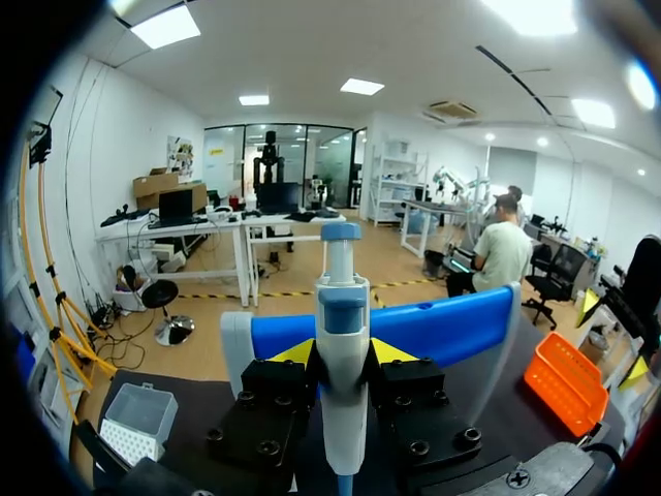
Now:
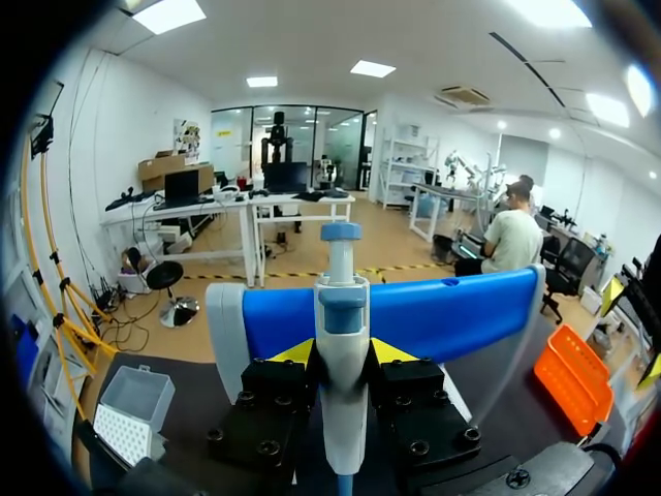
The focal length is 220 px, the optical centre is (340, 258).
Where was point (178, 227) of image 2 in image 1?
[171, 246]
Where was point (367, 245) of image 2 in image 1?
[359, 263]
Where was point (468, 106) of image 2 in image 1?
[456, 121]
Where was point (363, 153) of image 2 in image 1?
[353, 171]
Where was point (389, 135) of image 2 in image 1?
[379, 153]
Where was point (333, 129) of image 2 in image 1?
[323, 147]
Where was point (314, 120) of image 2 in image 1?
[305, 138]
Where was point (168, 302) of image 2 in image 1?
[163, 320]
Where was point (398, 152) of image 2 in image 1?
[387, 169]
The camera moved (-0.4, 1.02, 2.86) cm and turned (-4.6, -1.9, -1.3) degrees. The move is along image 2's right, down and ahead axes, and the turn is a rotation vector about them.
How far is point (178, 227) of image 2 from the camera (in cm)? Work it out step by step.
Match in image 1: (171, 246)
Lens distortion: too large to triangulate
Depth by eye: about 215.7 cm
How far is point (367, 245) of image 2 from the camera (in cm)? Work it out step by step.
Match in image 1: (359, 263)
Lens distortion: small
Corrected for the turn = (359, 263) rotated by (4.6, 1.9, 1.3) degrees = (366, 246)
Parallax in x = 366 - 367 = -1 px, too small to triangulate
Depth by eye: about 269.6 cm
